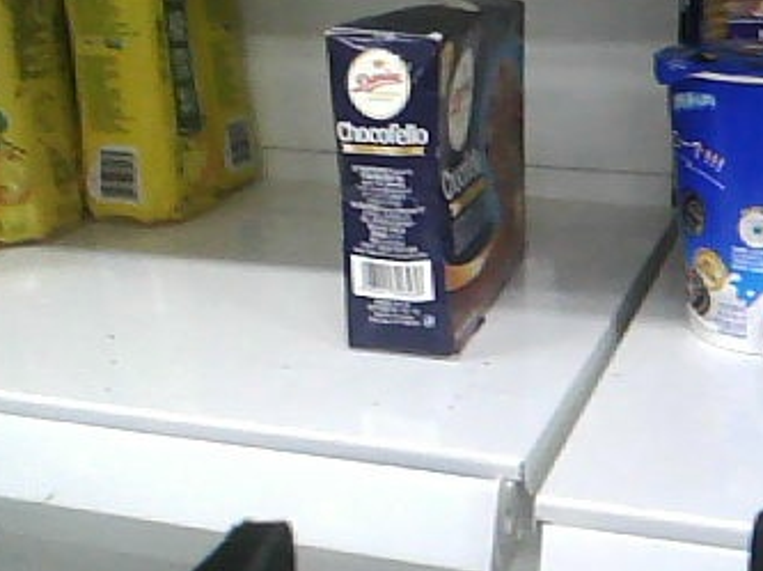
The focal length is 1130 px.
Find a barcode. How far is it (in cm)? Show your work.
Pixel: (388, 280)
Edges: (350, 278), (431, 281)
Size in the image = √((431 − 350)² + (281 − 278)²) = 81 px
Actual size ≈ 3.1 cm
Distance = focal length × actual size ÷ size in the image = 1130 × 3.1 ÷ 81 = 43.2 cm
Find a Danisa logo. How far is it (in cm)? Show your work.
Pixel: (376, 81)
Edges: (378, 49), (378, 118)
Size in the image = 118 − 49 = 69 px
Actual size ≈ 2.3 cm
Distance = focal length × actual size ÷ size in the image = 1130 × 2.3 ÷ 69 = 37.7 cm
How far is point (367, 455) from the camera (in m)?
0.362
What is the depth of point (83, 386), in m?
0.408
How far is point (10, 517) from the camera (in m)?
0.905
